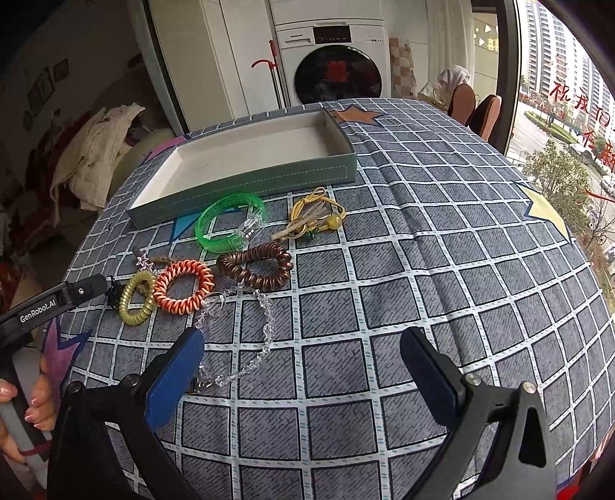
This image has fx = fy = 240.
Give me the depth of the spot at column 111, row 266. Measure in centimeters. 23.1 centimeters
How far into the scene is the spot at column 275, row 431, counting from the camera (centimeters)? 11.3 centimeters
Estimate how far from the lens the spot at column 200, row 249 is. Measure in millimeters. 219 millimeters
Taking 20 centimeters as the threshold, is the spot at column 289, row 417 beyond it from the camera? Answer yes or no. no
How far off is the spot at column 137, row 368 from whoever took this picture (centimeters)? 14.6 centimeters
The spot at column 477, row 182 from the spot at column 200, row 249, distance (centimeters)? 33.4 centimeters
